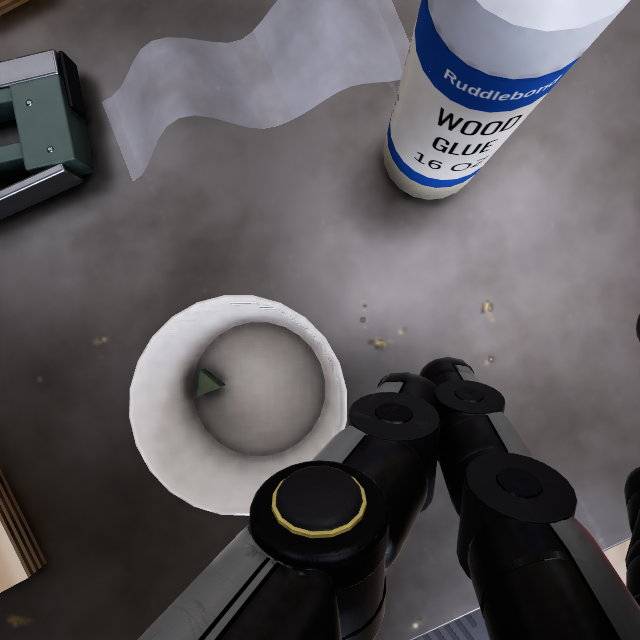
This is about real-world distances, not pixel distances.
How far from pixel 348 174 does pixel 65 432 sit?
27.2 centimetres

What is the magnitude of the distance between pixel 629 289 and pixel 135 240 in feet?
1.140

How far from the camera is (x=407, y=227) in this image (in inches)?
12.19

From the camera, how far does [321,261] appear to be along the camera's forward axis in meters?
0.311

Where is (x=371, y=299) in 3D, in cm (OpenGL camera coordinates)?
(3.6, 1.4, -30.9)

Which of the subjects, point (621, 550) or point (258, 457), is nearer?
point (258, 457)

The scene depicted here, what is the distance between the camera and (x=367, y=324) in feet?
1.012

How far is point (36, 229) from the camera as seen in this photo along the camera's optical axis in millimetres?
318

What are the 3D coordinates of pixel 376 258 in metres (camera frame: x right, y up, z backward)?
(0.040, 0.043, -0.310)

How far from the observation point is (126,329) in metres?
0.314

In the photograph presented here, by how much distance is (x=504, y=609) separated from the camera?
0.077 m

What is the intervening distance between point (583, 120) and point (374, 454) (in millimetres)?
315

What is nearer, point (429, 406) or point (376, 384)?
point (429, 406)

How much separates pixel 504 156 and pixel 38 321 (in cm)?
35.1

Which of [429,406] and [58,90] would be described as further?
[58,90]

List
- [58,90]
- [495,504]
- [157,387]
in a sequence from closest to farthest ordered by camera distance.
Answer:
1. [495,504]
2. [157,387]
3. [58,90]

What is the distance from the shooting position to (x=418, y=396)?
136 mm

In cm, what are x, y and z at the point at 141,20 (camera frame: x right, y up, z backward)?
(-13.0, 21.7, -32.0)

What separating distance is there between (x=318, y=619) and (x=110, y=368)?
0.933ft

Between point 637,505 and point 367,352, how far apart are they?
0.183m

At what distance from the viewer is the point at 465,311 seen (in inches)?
12.07

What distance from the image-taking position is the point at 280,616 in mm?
69

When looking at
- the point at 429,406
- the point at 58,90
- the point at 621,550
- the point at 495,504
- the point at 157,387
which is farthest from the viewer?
the point at 621,550
